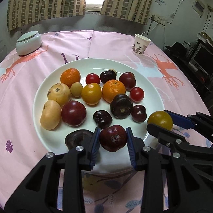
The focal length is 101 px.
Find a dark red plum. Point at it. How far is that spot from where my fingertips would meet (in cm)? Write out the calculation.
Where the fingertips would meet: at (112, 130), depth ≈ 13.1 cm
Dark red plum: at (113, 138), depth ≈ 10.4 cm
Ahead = object depth − fingertip depth = 10.4 − 13.1 = -2.7 cm
Right of the fingertips ≈ 0.1 cm
Down from the fingertips ≈ 0.2 cm
Total distance = √(ahead² + right² + down²) = √((-2.7)² + 0.1² + 0.2²) = 2.7 cm
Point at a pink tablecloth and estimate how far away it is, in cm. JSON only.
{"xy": [112, 44], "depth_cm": 40.3}
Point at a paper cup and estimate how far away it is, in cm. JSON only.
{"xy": [140, 44], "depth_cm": 34.5}
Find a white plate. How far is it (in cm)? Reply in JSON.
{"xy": [152, 91], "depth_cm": 22.2}
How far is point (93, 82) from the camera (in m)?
0.200
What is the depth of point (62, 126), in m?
0.155
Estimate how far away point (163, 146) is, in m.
0.173
